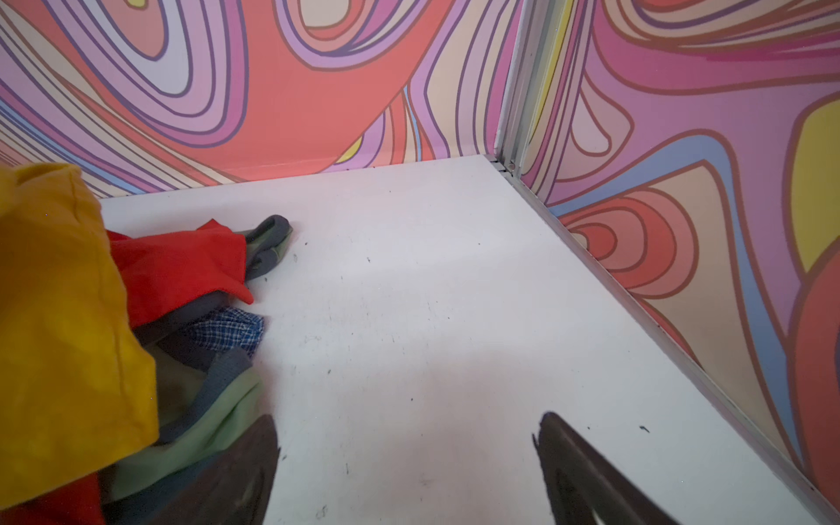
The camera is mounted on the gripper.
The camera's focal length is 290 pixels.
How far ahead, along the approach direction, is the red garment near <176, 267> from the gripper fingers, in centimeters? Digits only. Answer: 12.2
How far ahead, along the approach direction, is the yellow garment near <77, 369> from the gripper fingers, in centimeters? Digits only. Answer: 3.2
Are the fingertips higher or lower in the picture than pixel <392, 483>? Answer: Higher
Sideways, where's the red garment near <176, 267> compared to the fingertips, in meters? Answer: 0.156 to the left
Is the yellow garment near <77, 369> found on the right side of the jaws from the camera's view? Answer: No
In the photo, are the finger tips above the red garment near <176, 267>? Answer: No
